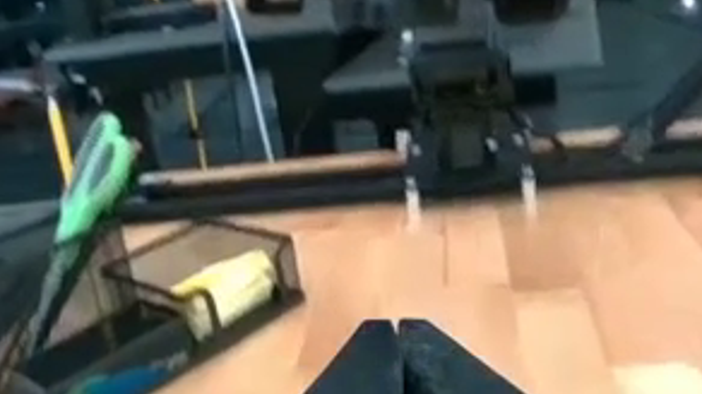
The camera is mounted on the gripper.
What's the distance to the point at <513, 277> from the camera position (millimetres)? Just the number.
573

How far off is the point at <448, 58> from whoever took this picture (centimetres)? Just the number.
70.3

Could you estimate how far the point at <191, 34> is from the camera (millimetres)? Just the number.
1117

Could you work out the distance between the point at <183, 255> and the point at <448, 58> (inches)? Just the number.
11.5

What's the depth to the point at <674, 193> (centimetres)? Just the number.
68.4

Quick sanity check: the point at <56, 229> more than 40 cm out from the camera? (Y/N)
Y

